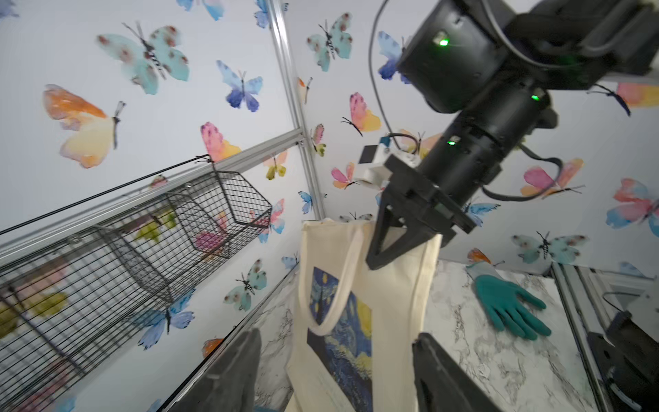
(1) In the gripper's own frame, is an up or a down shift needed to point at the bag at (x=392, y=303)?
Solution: down
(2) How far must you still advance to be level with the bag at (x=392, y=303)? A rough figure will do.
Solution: 11 cm
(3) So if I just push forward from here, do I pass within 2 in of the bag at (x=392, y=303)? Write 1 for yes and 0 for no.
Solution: 0
